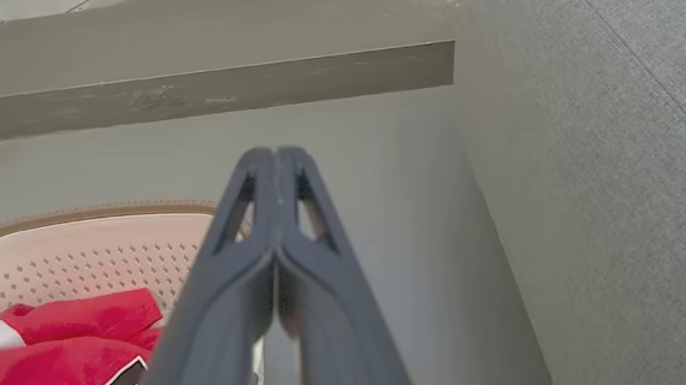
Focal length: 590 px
**Give the depth of the spot at pixel <426, 177> relative to the camera. Measure in centimeters. Roughly is fine.**
The spot at pixel <426, 177> sits about 71 cm away.

**How long would a straight line from the basket at <36, 264> to the spot at pixel <475, 75> be (centimeters)? Roughly is fine.**
About 44 cm, straight-line.

**Distance of the spot at pixel <166, 58> from the lens (centimeters)? Roughly is fine.**
82 cm from the camera.

**What's the distance to the basket at <36, 264> from the camera position (centimeters)? Roughly is fine.**
54 cm.

**From this vantage point, how far off is the spot at pixel <404, 132> (centimeters)? Roughly is fine.**
About 77 cm from the camera.

